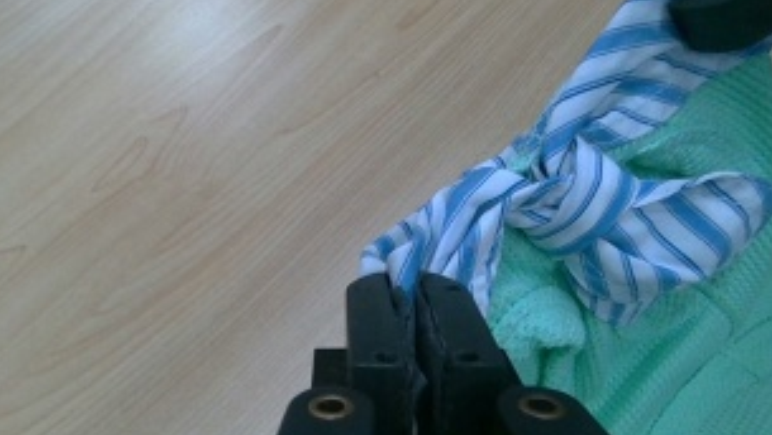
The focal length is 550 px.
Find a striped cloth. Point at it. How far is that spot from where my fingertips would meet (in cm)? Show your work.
Where the fingertips would meet: pixel (391, 325), depth ≈ 11.4 cm
Striped cloth: pixel (641, 233), depth ≈ 10.9 cm
Ahead = object depth - fingertip depth = 10.9 - 11.4 = -0.5 cm
Right of the fingertips ≈ 4.9 cm
Down from the fingertips ≈ -1.8 cm
Straight-line distance = √(ahead² + right² + down²) = √((-0.5)² + 4.9² + (-1.8)²) = 5.2 cm
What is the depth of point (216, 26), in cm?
29.2
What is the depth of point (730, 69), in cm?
11.6
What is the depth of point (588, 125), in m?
0.112
